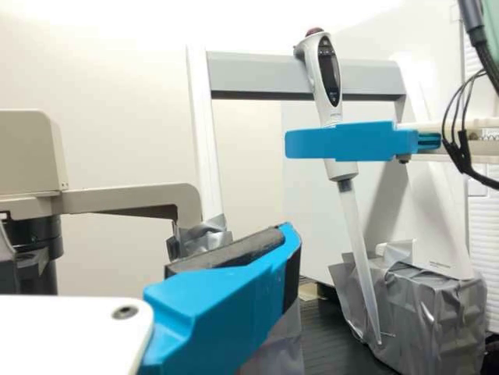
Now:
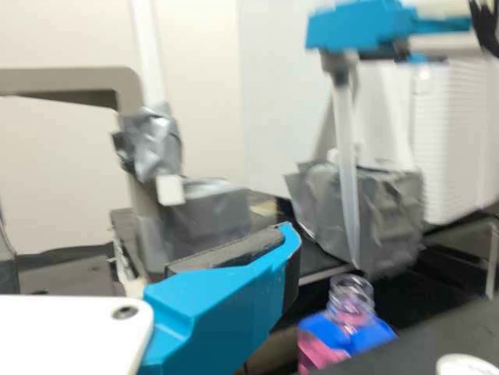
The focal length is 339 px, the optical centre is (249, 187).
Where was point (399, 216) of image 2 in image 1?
[460, 326]
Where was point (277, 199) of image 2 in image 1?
[318, 283]
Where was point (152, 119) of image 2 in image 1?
[209, 234]
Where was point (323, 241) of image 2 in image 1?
[374, 345]
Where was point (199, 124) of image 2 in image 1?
[240, 195]
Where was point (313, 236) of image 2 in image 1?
[361, 336]
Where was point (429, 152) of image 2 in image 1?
[487, 256]
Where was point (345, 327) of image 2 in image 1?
out of view
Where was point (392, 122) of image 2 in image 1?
[446, 226]
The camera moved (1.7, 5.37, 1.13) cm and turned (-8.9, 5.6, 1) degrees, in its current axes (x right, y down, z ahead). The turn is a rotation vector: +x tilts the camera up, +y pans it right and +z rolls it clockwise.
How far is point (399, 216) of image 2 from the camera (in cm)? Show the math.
Same point in image 1: (460, 326)
Lens distortion: small
Without the rotation = (460, 326) rotated by (8.9, -5.6, -1) degrees = (410, 259)
Parallax in y = 259 - 216 = 43 px
Pixels from centre = 259 - 187 = 72 px
Depth = (focal length * move down - pixels from centre * move ahead) / parallax = (339 * 5.37 - 72 * 1.13) / 43 = (1820.43 - 81.36) / 43 = 1739.07 / 43 = 40.4 cm
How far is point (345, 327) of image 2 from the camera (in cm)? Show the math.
Same point in image 1: out of view, so can't triangulate
Depth: about 29.8 cm
